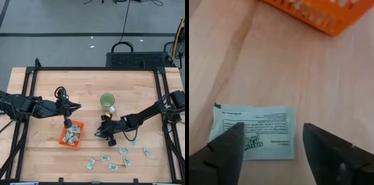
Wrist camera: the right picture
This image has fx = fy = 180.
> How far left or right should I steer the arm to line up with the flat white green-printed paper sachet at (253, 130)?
0.012 meters to the left.
